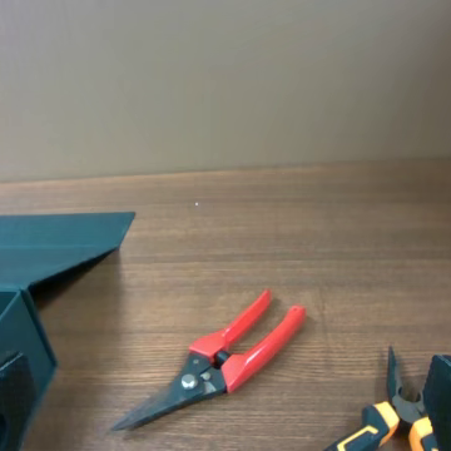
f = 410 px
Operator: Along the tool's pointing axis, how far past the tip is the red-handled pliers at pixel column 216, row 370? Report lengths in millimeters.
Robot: Roughly 153 millimeters.
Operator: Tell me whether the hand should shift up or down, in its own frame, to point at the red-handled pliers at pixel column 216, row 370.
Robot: Move down.
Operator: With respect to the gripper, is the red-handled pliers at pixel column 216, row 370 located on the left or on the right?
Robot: I'd say left.
